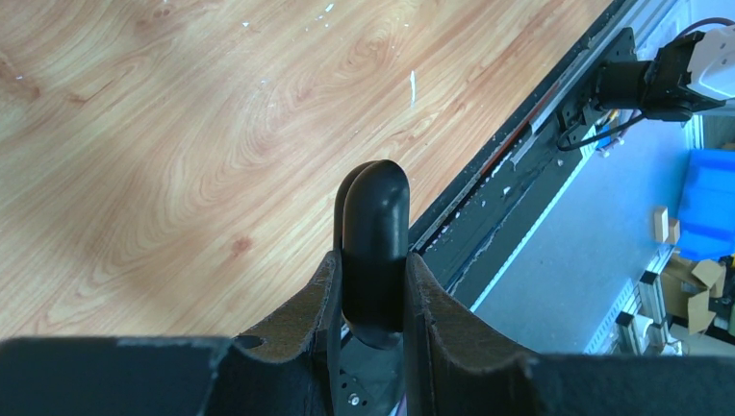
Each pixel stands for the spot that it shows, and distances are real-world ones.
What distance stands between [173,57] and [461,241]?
1.115 ft

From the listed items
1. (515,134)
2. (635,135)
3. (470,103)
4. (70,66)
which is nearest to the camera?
(70,66)

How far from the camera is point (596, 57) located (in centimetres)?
55.5

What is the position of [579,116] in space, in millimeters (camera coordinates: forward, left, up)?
(553, -287, 124)

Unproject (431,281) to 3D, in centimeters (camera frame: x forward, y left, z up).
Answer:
(11.9, -1.8, -2.1)

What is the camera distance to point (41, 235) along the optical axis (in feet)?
0.831

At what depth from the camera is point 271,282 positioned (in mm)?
349

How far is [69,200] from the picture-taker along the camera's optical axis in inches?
10.14

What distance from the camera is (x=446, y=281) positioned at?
0.476 m

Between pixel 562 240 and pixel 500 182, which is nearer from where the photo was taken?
pixel 500 182

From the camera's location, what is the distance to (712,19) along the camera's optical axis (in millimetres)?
565

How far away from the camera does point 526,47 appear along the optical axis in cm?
47.3

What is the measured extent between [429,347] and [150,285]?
268mm

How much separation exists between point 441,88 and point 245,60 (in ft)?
0.640

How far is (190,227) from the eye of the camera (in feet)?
0.990

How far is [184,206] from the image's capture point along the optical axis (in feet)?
0.973

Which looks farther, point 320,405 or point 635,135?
point 635,135

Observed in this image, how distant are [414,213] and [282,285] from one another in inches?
5.96

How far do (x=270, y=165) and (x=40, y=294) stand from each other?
0.548ft

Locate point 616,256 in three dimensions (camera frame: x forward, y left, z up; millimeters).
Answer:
(730, -447, -87)

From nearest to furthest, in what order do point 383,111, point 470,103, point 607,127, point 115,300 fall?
point 115,300
point 383,111
point 470,103
point 607,127

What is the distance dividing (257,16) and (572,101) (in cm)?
42.6

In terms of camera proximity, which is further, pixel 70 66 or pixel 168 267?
pixel 168 267
